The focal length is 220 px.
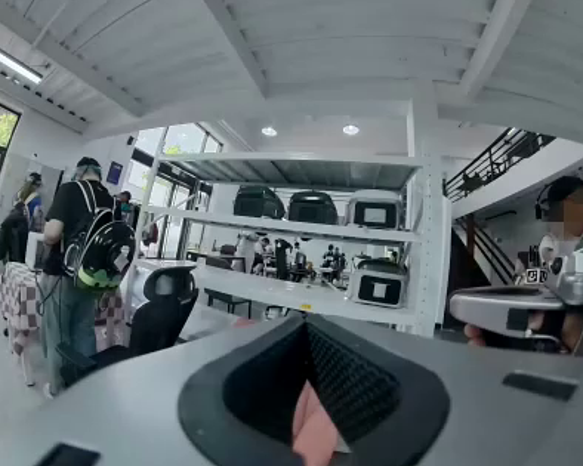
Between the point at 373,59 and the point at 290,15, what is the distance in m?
0.78

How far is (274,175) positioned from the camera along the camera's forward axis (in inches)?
69.25

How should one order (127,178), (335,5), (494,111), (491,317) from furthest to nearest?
(127,178)
(494,111)
(335,5)
(491,317)

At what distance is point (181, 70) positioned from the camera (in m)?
1.86

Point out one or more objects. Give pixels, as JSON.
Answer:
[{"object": "pink chair", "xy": [312, 432]}]

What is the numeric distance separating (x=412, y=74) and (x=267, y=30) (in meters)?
1.31

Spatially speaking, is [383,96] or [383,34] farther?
[383,96]

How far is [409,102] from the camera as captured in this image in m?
1.59

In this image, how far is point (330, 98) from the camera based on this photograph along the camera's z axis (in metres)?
1.78

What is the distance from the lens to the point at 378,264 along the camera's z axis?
1266 millimetres

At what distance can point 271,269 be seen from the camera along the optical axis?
5.48m

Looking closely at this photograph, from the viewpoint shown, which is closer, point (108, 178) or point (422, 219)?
point (422, 219)

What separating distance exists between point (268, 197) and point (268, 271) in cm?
415.3

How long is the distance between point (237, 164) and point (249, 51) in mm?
1024

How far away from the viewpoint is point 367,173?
143.5 cm

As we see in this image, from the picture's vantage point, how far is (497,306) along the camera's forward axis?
0.15 metres

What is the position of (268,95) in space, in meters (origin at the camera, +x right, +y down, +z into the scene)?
(-0.241, -1.369, 1.969)

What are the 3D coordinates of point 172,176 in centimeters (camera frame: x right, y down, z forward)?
(-332.4, -148.7, 567.3)
